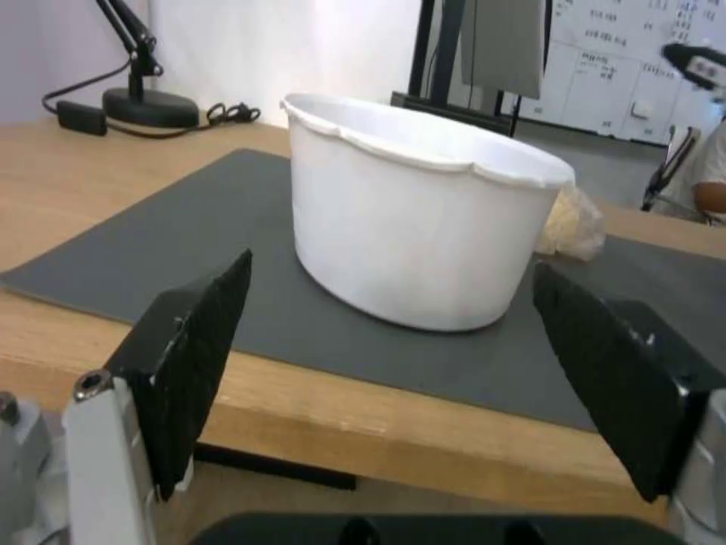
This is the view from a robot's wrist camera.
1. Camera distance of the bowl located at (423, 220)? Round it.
22 centimeters
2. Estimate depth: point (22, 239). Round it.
26 centimeters
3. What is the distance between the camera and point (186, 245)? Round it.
30 centimeters
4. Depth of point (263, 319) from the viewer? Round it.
25 centimeters
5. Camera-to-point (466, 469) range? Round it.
21 centimeters
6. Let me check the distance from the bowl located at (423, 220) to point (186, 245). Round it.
20 centimeters
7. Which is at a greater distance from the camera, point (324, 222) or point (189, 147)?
point (189, 147)
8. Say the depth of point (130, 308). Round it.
23 centimeters
